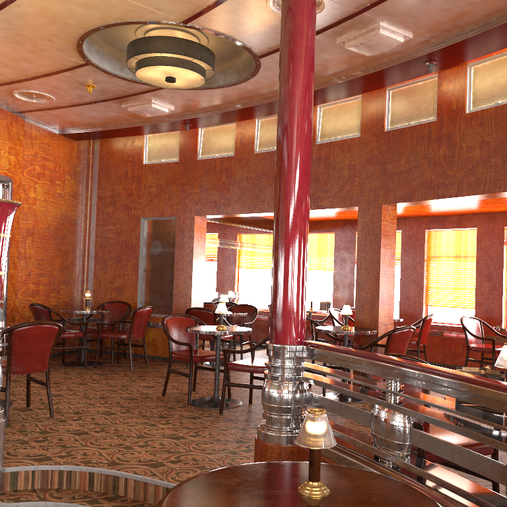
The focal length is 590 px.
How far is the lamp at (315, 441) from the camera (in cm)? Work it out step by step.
Edge pixels: (315, 407), (315, 500)
Physical size ≈ 28.7 cm
Apparent size = 500 - 407 = 93 px
Distance from the camera = focal length × physical size / apparent size = 590 × 28.7 / 93 = 182.1 cm
